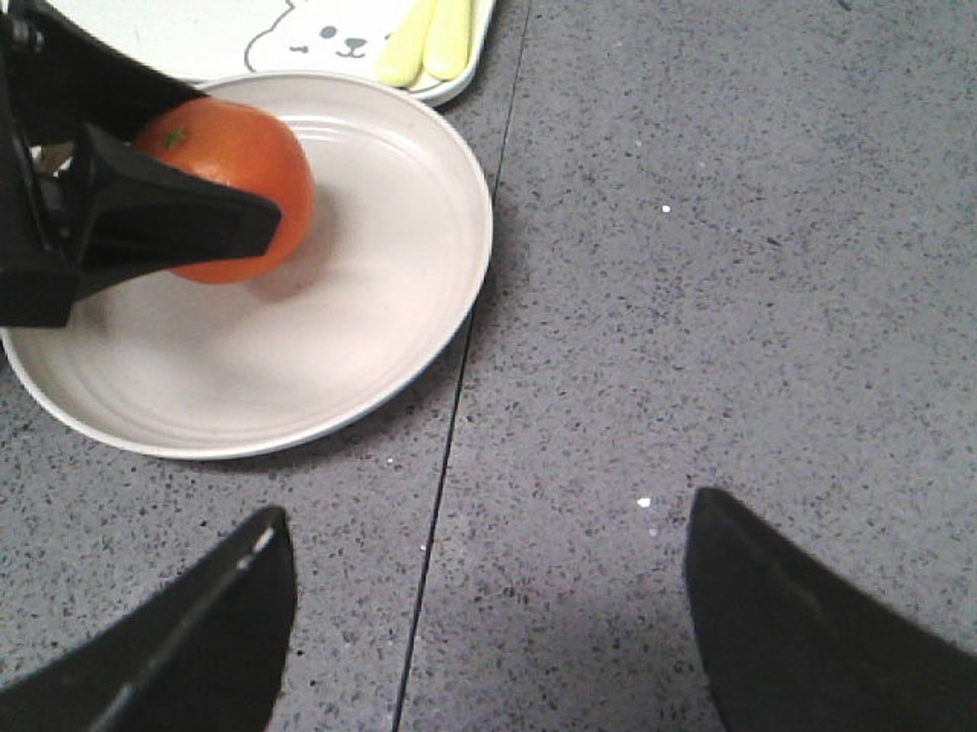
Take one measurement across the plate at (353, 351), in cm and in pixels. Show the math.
Real size ≈ 18.9 cm
Edge pixels: (126, 449), (425, 109)
Size in the image = √((425 - 126)² + (449 - 109)²) = 453 px
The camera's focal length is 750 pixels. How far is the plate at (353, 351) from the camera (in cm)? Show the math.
Distance from the camera = focal length · real size / size in the image = 750 · 18.9 / 453 = 31.3 cm
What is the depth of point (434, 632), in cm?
24.1
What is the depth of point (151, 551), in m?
0.263
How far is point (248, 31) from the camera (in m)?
0.422
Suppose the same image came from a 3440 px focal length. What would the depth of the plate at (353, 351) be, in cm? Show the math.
Distance from the camera = focal length · real size / size in the image = 3440 · 18.9 / 453 = 143.5 cm
